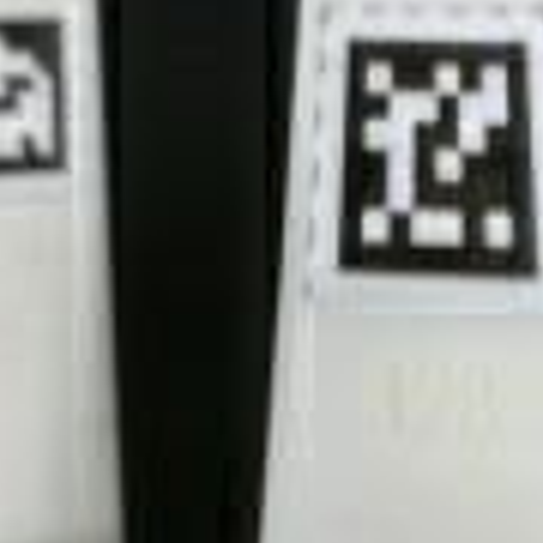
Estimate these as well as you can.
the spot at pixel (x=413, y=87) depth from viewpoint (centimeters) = 10.3
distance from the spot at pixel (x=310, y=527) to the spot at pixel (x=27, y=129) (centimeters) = 9.7
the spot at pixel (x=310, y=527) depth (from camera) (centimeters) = 8.5
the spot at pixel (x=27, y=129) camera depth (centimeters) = 16.7
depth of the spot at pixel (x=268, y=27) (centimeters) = 22.1
